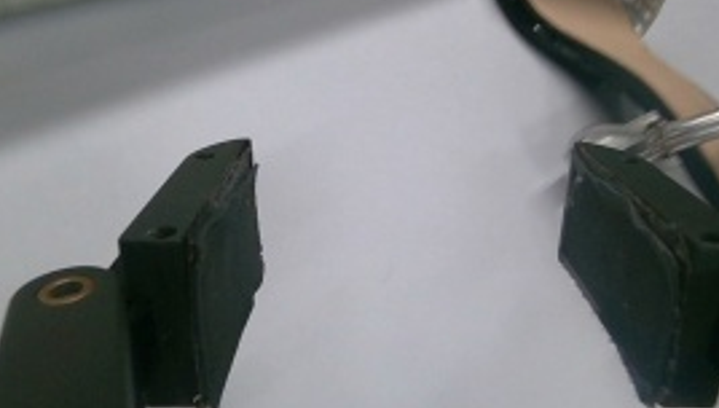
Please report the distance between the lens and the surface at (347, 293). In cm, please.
19

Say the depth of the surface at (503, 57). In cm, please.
29

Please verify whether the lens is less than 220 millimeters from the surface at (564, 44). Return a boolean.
false

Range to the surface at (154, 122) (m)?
0.20

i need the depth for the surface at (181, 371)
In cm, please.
8

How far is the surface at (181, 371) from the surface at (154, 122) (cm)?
14

